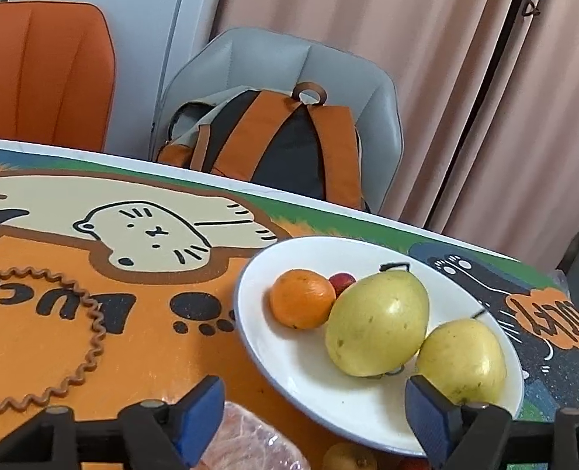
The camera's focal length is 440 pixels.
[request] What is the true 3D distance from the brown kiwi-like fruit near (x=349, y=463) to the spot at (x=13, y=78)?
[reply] About 1022 mm apart.
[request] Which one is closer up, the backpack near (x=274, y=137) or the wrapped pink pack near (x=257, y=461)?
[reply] The wrapped pink pack.
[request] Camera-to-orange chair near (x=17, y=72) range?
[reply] Estimated at 803 mm.
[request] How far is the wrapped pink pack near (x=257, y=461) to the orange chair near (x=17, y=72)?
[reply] Estimated: 996 mm.
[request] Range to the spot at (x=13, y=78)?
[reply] I'd estimate 803 mm.
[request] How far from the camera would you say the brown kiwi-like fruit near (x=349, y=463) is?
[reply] Its depth is about 190 mm.
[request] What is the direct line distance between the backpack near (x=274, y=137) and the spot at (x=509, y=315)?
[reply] About 481 mm apart.
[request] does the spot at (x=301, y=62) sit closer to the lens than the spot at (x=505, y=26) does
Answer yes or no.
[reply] yes
